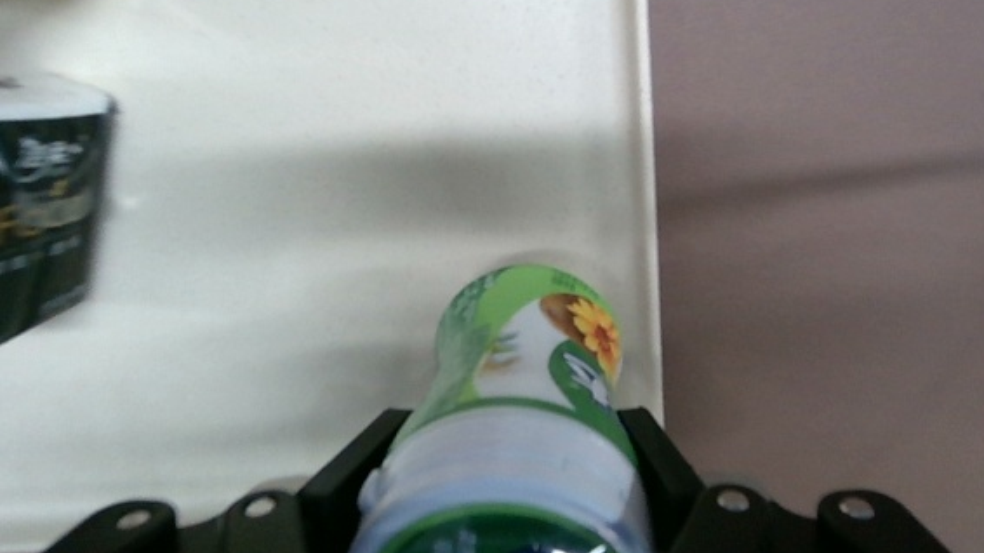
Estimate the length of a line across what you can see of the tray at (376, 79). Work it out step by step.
True size ≈ 17.5 cm
Edge pixels: (112, 165), (651, 165)
Size in the image = 651 - 112 = 539 px
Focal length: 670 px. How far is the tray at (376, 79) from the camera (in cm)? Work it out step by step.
Distance from the camera = focal length * true size / size in the image = 670 * 17.5 / 539 = 21.8 cm
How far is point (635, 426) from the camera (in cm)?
13.5
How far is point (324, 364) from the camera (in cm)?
23.2
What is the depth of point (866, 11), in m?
0.205
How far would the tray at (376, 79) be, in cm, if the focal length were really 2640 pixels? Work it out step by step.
Distance from the camera = focal length * true size / size in the image = 2640 * 17.5 / 539 = 85.7 cm
